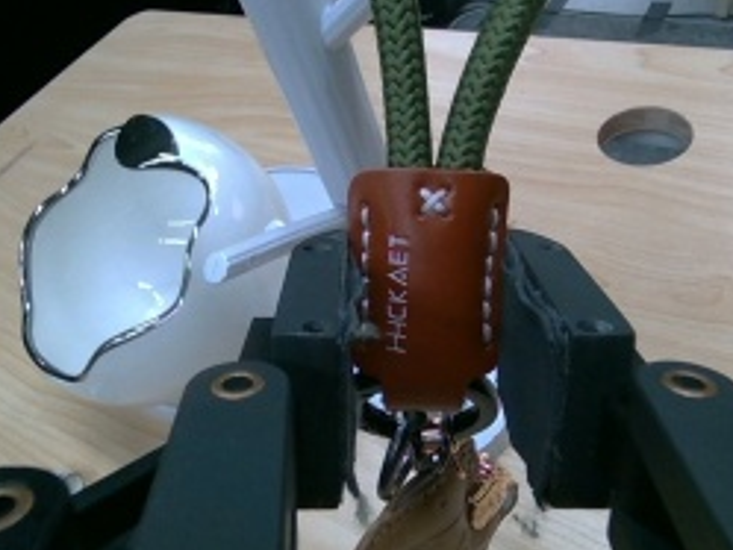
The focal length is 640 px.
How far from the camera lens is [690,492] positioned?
0.190 ft

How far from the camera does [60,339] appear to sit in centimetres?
30.5

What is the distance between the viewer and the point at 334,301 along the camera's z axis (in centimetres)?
8.1

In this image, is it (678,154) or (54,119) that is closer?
(678,154)

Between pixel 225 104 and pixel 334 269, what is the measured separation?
0.445 meters

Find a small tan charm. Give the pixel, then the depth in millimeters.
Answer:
(428, 513), 104 millimeters

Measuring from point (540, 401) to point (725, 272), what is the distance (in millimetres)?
249

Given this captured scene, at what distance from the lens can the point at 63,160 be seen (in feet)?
1.700

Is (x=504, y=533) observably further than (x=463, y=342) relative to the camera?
Yes

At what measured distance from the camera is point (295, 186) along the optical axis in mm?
395

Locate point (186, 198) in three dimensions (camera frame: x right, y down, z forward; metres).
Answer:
(-0.092, -0.040, 0.328)

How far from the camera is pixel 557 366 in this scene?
7.6 cm

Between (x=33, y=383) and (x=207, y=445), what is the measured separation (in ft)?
1.174

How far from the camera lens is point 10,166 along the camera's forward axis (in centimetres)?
53.9

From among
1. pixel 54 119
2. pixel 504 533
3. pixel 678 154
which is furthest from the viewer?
pixel 54 119

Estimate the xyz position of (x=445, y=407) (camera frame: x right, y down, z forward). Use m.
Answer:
(0.012, 0.019, 0.093)

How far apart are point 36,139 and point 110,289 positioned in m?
0.288

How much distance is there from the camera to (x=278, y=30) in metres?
0.139
